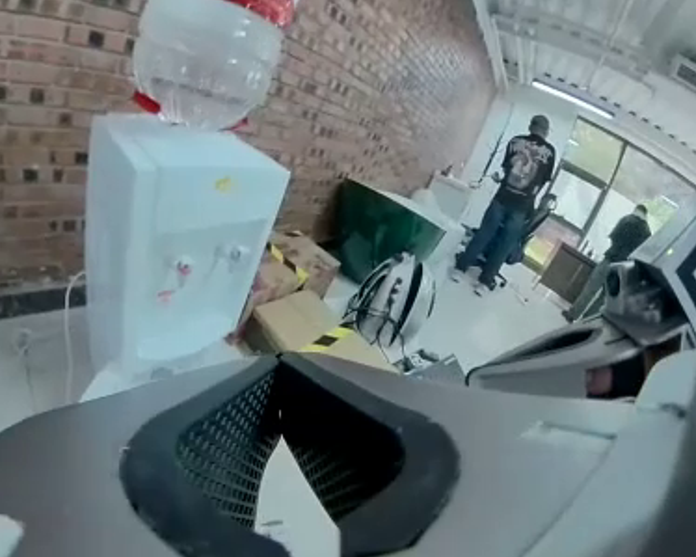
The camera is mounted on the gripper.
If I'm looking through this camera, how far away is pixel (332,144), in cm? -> 140.3 cm
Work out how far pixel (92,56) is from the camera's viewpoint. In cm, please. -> 36.3 cm
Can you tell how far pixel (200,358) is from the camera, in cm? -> 73.0 cm
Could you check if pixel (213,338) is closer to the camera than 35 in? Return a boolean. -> true
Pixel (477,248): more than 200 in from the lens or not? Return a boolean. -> false
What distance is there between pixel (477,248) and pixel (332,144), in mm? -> 1827 mm
